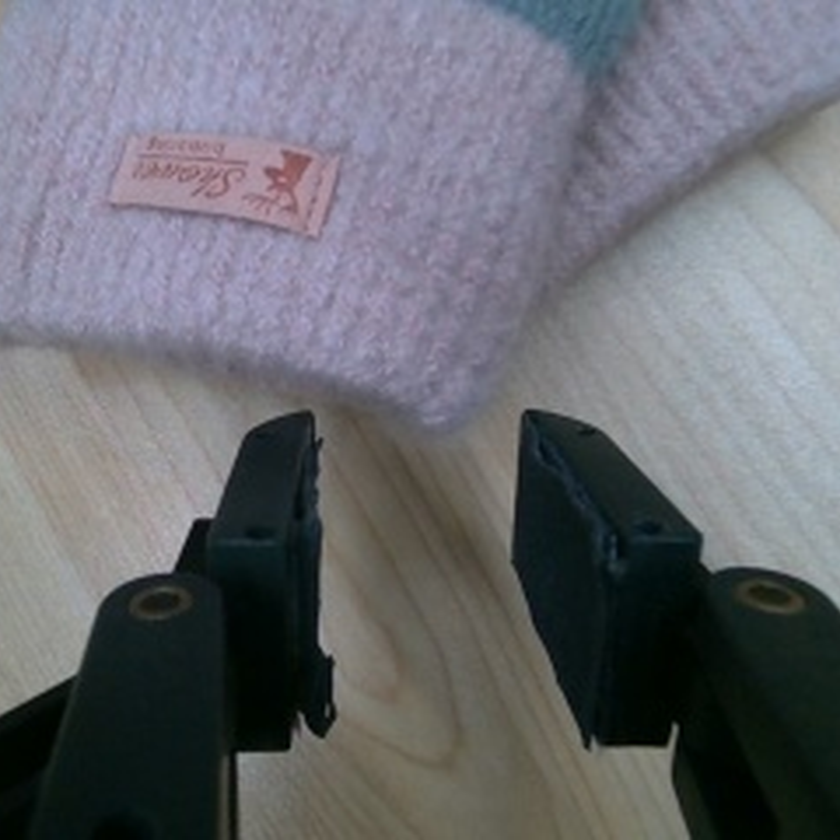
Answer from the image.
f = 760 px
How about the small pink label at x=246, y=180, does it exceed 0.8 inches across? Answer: No.
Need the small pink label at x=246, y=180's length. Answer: 2.8 centimetres.
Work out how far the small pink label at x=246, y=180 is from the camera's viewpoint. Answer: 9.6 centimetres.
